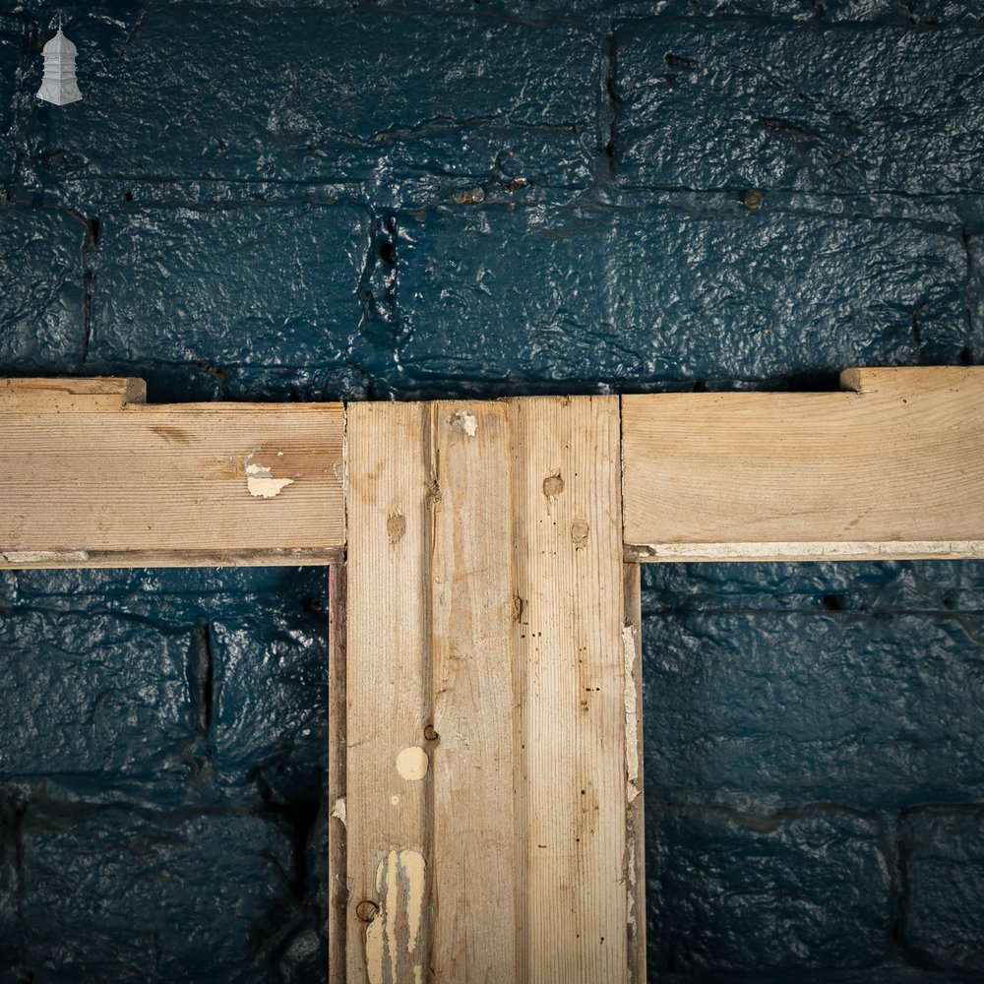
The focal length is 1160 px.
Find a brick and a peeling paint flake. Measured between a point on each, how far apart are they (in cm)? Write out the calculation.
Brick: pixel (665, 297), depth ≈ 47.6 cm
Peeling paint flake: pixel (630, 715), depth ≈ 41.6 cm
Difference across the image ≈ 16.2 cm
Depth difference = 47.6 - 41.6 = 6.0 cm
Total distance = sqrt(difference across the image^2 + depth difference^2) = sqrt(16.2^2 + 6.0^2) = 17.3 cm
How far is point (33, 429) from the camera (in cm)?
41.8
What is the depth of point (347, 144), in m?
0.474
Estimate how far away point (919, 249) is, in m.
0.479
